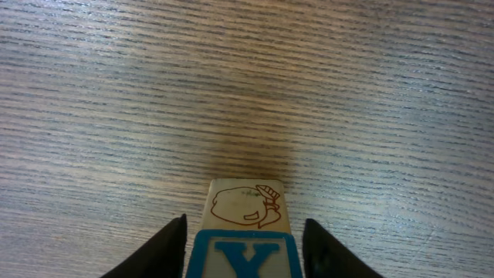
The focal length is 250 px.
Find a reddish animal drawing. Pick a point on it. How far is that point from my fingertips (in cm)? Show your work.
Where the fingertips would meet: at (244, 230), depth ~ 9.5 cm
Reddish animal drawing: at (245, 207), depth ~ 8.7 cm
Ahead = object depth - fingertip depth = 8.7 - 9.5 = -0.8 cm
Right of the fingertips ~ 0.1 cm
Down from the fingertips ~ -1.1 cm
Straight-line distance = sqrt(ahead**2 + right**2 + down**2) = sqrt((-0.8)**2 + 0.1**2 + (-1.1)**2) = 1.4 cm
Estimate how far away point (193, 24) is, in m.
0.080
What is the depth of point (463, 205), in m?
0.108
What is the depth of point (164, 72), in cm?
8.7
